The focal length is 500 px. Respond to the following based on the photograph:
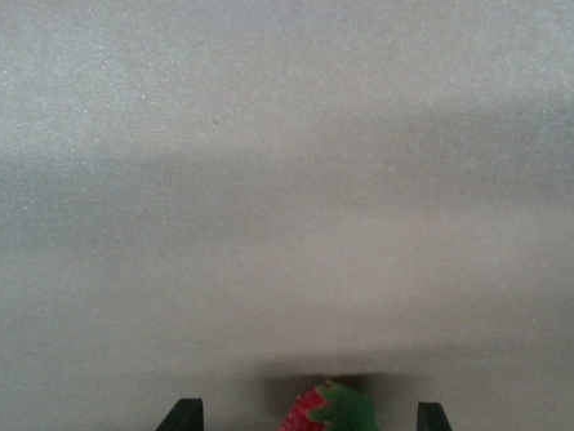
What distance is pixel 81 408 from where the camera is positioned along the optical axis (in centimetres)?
18.4

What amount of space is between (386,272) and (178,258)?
0.225 feet

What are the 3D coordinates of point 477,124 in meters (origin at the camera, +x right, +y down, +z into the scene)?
(0.058, -0.028, 0.149)

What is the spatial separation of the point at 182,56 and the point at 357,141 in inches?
2.30

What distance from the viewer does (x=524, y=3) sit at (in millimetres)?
142

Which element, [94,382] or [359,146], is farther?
[94,382]

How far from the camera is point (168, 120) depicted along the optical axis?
0.530 ft

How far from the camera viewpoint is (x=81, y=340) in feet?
0.59

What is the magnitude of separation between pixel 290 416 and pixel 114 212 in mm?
87

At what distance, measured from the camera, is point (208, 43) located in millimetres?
156

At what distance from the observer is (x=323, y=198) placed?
0.16 meters

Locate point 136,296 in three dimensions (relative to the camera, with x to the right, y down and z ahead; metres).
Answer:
(-0.051, 0.028, 0.174)

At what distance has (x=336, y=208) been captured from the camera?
0.524ft

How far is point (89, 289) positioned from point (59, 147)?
4.7 cm

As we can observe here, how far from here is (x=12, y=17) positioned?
16.2 cm

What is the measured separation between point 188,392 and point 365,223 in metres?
0.09

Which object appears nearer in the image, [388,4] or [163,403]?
[388,4]

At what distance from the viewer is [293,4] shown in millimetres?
151

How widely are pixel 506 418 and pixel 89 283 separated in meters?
0.15

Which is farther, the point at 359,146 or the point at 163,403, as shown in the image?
the point at 163,403

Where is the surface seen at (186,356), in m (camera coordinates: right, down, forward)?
(-0.035, 0.049, 0.175)
